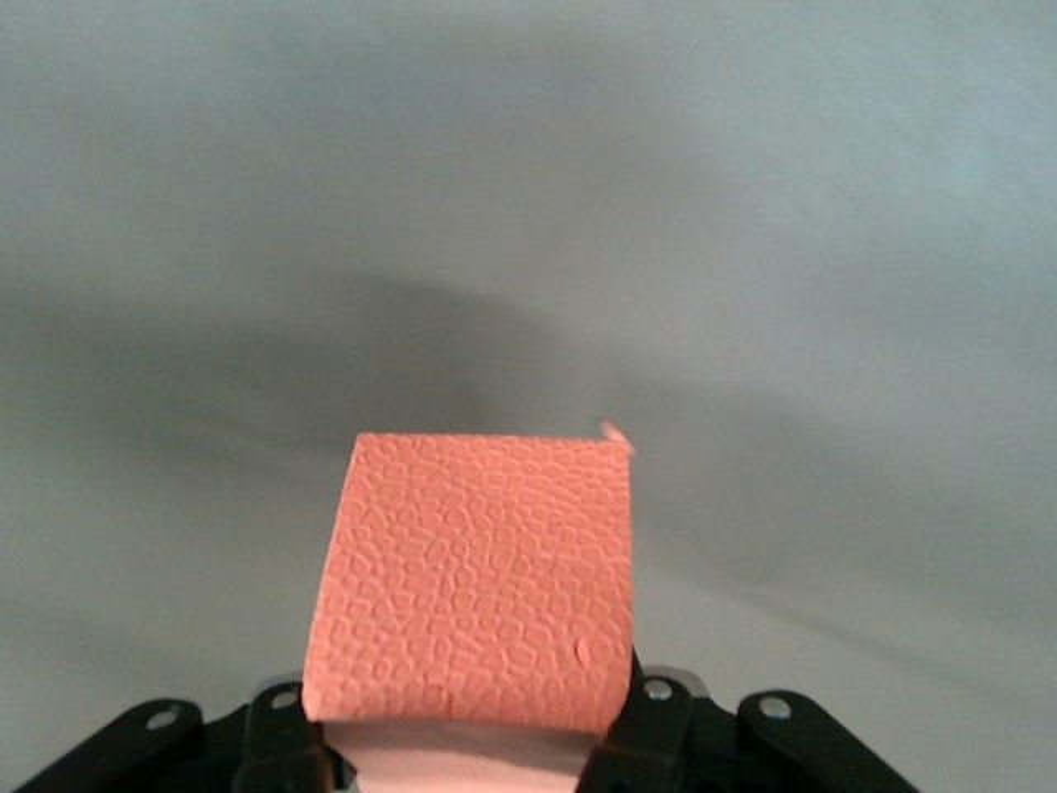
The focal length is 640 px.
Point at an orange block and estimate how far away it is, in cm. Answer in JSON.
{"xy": [474, 603], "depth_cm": 11.4}
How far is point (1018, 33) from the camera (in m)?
0.178
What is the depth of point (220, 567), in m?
0.336
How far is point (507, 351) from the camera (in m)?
0.251
